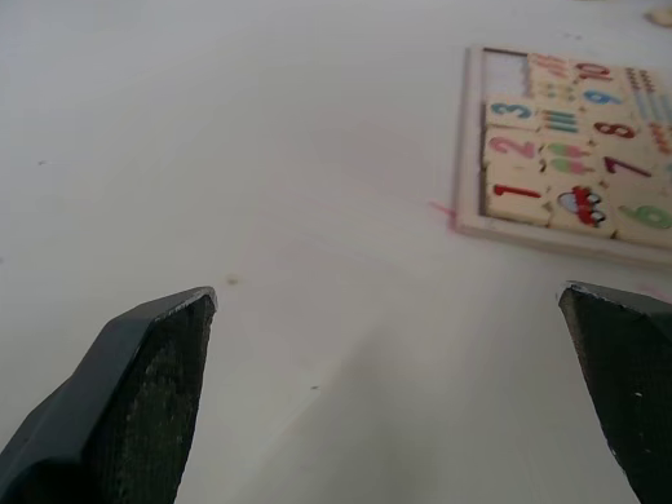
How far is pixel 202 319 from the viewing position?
94 millimetres

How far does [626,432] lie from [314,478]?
0.080 meters

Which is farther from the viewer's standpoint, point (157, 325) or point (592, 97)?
point (592, 97)

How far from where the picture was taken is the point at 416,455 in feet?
0.455

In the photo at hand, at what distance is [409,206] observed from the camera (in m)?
0.216

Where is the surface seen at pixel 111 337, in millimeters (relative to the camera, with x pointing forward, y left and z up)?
(71, 31, -12)

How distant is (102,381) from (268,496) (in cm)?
8.1

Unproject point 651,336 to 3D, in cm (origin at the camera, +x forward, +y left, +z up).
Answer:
(7.4, -4.7, -1.2)

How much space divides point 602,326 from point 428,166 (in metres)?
0.161

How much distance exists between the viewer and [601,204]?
21.9cm

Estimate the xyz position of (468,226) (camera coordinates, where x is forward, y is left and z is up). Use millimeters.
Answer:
(209, -55, 10)

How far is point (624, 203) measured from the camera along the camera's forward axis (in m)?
0.221

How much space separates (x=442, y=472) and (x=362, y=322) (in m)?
0.053

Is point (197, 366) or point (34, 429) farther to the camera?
point (197, 366)

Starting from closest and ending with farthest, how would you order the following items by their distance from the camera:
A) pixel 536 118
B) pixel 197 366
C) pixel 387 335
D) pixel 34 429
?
pixel 34 429, pixel 197 366, pixel 387 335, pixel 536 118

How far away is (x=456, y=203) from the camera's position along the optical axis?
0.721 ft

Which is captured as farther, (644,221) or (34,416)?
(644,221)

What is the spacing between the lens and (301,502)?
0.421 ft

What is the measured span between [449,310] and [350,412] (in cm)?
5.2

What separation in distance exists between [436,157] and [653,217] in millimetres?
98

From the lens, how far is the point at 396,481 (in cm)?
13.3

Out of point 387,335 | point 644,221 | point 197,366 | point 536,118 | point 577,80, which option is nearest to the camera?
point 197,366

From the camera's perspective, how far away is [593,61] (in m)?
0.346
